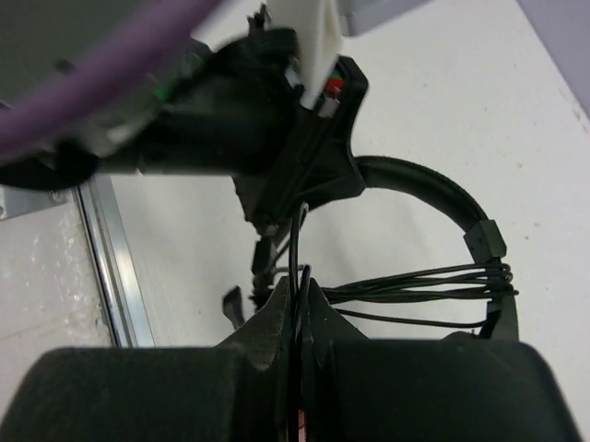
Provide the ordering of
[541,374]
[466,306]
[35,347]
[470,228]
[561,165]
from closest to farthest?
[541,374]
[470,228]
[35,347]
[466,306]
[561,165]

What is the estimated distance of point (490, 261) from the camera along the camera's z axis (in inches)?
8.92

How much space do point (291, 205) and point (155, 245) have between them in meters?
0.270

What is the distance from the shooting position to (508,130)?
534 mm

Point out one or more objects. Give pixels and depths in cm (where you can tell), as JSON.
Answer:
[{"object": "cord", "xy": [294, 249]}, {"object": "headband", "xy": [433, 189], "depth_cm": 23.9}]

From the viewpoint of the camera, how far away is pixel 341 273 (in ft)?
1.442

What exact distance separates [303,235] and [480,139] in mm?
302

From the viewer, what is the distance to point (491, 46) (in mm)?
575

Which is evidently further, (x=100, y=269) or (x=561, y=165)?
(x=561, y=165)

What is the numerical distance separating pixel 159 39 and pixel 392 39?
561mm

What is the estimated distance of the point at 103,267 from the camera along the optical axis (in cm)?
40.3

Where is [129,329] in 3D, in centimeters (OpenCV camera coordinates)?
(-18.4, 11.5, 39.0)

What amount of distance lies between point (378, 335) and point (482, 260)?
0.225 m

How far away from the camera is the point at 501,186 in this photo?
50.6 centimetres

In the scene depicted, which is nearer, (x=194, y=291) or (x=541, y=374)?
(x=541, y=374)

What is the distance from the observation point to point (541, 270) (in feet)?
1.572

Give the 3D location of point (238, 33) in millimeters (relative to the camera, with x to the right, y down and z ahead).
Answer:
(-87, -271, 512)

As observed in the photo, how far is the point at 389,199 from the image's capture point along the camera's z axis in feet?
1.561
